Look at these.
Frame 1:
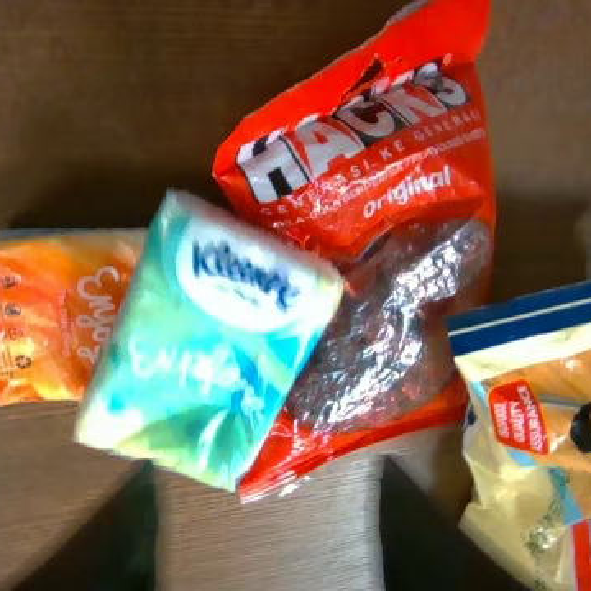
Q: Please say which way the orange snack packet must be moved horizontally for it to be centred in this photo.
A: right
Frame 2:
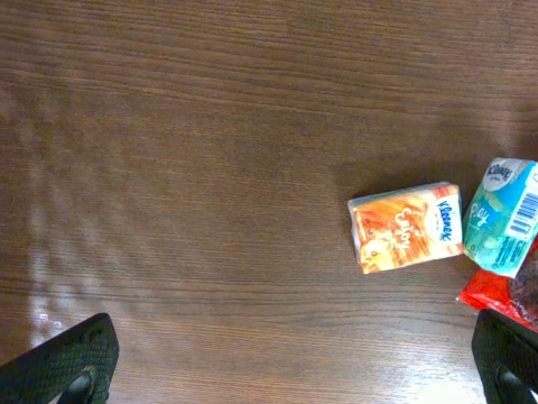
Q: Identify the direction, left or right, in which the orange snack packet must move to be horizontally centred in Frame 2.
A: left
